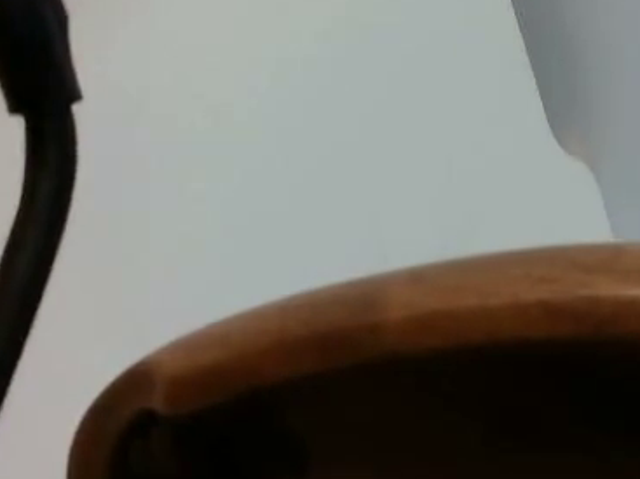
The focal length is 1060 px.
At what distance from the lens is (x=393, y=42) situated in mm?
476

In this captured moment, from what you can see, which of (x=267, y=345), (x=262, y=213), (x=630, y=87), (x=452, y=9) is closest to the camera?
(x=267, y=345)

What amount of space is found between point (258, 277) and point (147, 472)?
30.0 centimetres

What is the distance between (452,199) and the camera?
1.693 ft

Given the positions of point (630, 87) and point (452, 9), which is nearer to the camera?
point (452, 9)

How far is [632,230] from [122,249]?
0.355 meters

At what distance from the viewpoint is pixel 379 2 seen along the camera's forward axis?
1.531 feet

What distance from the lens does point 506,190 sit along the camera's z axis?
0.549 metres

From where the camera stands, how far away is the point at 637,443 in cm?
11.5

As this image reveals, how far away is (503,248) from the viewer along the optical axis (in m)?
0.551

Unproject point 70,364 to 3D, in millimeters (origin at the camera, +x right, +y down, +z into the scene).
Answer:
(-83, 42, 366)

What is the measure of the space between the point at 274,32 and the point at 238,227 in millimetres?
79

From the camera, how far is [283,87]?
0.429 metres

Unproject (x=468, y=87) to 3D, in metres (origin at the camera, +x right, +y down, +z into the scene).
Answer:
(0.073, -0.075, 0.520)

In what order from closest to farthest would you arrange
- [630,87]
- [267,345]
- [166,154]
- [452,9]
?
1. [267,345]
2. [166,154]
3. [452,9]
4. [630,87]

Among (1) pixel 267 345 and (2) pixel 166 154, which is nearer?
(1) pixel 267 345

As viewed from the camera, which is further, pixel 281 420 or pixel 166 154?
pixel 166 154

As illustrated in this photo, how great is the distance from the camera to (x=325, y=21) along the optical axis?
44.3 centimetres

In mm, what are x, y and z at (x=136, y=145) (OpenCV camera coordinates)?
(-64, -33, 379)

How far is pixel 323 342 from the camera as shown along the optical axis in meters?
0.111

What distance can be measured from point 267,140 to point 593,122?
0.245 metres

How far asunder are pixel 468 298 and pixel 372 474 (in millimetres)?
31

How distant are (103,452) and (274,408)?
0.020 meters
